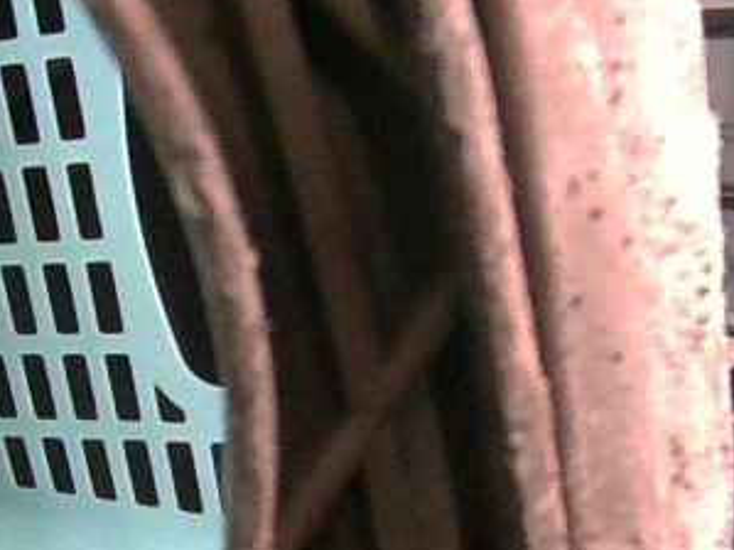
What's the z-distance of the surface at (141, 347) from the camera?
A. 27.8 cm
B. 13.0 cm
A
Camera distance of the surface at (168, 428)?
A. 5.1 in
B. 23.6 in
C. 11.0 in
C
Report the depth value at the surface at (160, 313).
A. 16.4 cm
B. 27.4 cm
B
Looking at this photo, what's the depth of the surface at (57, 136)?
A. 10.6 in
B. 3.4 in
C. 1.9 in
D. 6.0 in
A
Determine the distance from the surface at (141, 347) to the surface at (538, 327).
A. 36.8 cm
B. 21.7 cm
B
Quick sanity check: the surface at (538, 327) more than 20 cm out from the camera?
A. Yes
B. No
B
